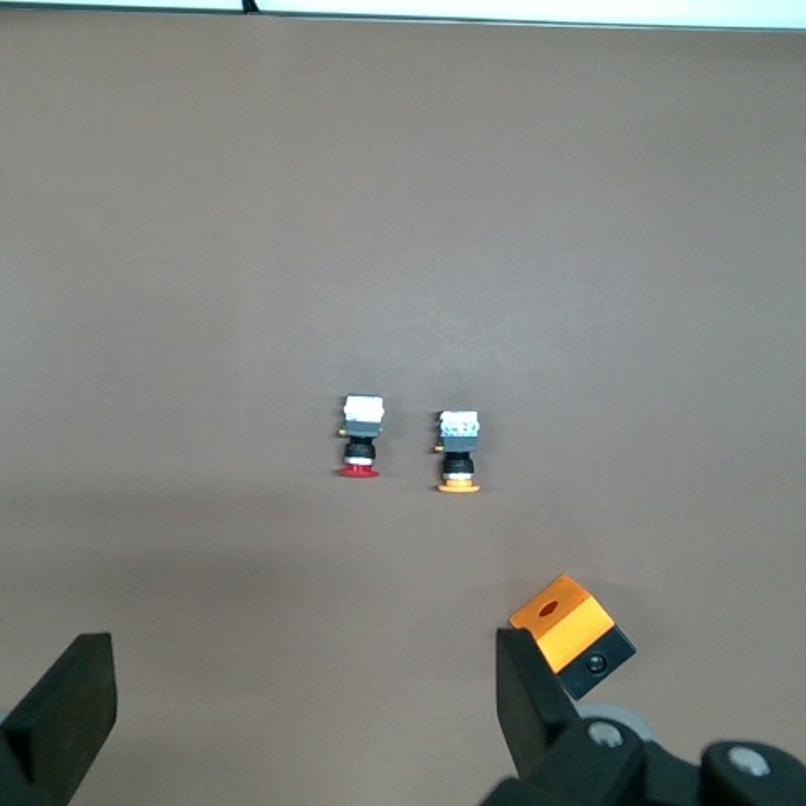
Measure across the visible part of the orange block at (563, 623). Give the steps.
True size: about 7.0 cm
Opposite edges: (539, 595), (586, 650)
Size in the image = sqrt((586 - 539)^2 + (650 - 595)^2) = 72 px
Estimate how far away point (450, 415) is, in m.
0.612
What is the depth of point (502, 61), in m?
0.629
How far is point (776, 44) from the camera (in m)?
0.629
